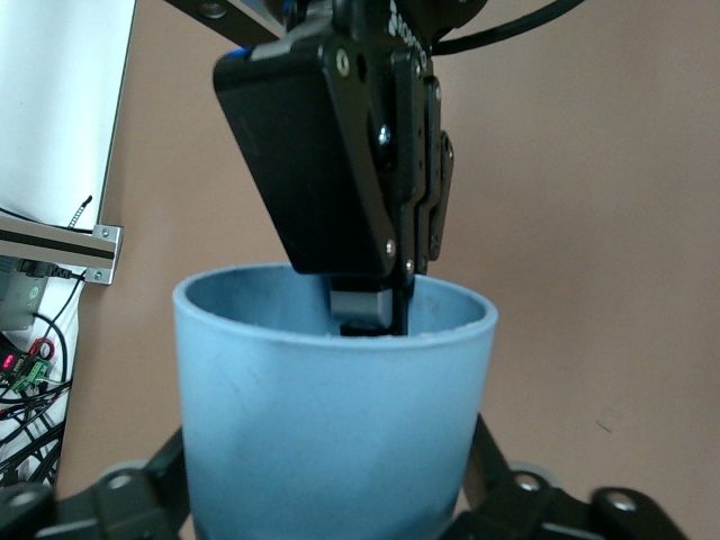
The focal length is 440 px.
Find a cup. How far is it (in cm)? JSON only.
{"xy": [321, 433], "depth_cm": 9.4}
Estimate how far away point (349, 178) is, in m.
0.117
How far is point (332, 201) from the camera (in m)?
0.123
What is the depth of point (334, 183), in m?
0.119
